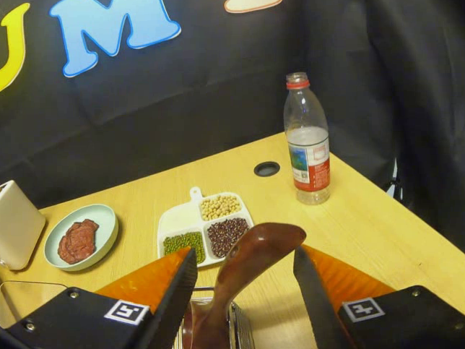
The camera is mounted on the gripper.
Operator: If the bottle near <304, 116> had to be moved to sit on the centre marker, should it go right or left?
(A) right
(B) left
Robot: B
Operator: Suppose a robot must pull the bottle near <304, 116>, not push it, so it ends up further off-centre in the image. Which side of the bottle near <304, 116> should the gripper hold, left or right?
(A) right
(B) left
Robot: A
